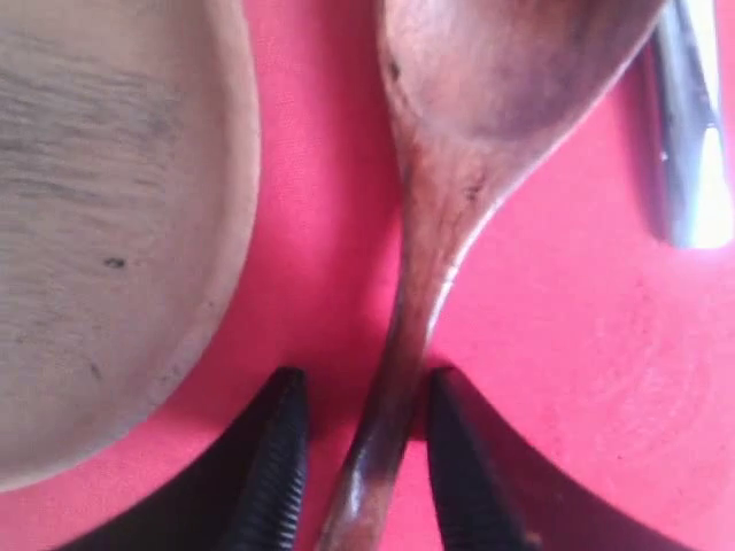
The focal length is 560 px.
**What's the depth to pixel (572, 249), in m?**
0.105 m

**Estimate depth: pixel (472, 178). Use m.**
0.089 m

**Pixel (213, 84) closer than 0.05 m to the lens?**
no

**Say the depth of pixel (198, 302). Use m.**
0.099 m

**what is the distance from camera to pixel (397, 532) minus the distance to pixel (541, 245)
Use m.**
0.023 m

**Please give distance of pixel (541, 245) from pixel (397, 532). Use m.**
0.073 m

**Estimate how far from the lens pixel (461, 357) is. Use m.**
0.114 m

